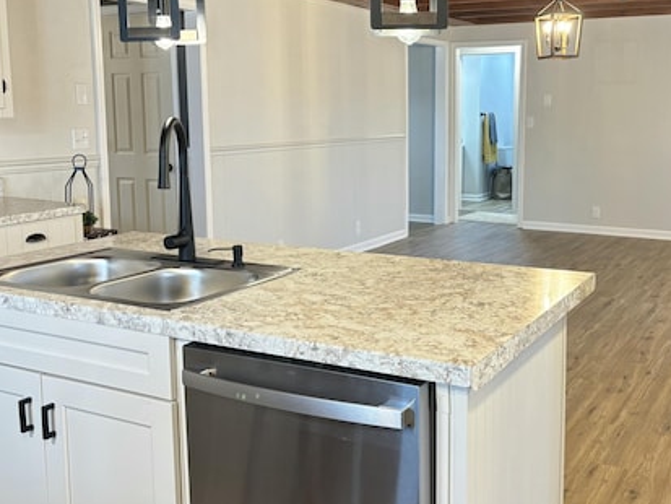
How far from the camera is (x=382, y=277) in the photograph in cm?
220

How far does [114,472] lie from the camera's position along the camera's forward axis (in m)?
2.03

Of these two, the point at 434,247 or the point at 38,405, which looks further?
the point at 434,247

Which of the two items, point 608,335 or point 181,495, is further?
point 608,335

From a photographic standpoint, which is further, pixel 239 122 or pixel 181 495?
pixel 239 122

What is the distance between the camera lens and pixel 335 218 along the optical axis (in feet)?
22.2

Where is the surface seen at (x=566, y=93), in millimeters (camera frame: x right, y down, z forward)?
(2497, -1714, 7917)

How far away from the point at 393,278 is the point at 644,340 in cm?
284

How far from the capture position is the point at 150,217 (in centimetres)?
546

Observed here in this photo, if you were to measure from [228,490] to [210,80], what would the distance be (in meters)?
3.86

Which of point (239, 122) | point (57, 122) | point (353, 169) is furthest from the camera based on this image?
point (353, 169)

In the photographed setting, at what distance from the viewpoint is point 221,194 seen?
215 inches

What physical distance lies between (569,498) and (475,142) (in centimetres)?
826

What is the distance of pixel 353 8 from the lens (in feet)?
22.2

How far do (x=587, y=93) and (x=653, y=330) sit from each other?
12.8ft

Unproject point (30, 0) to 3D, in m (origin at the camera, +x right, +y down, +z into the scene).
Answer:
(-1.61, -1.33, 4.08)

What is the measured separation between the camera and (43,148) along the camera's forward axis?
167 inches

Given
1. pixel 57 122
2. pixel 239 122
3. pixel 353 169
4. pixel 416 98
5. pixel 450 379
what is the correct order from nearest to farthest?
pixel 450 379, pixel 57 122, pixel 239 122, pixel 353 169, pixel 416 98

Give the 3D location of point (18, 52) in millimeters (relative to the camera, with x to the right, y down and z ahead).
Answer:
(-1645, -1042, 4042)

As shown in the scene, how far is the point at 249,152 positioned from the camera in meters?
5.68

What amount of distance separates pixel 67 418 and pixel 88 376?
0.50ft

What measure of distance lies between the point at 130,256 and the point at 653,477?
2086mm

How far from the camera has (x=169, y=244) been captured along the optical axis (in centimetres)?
229
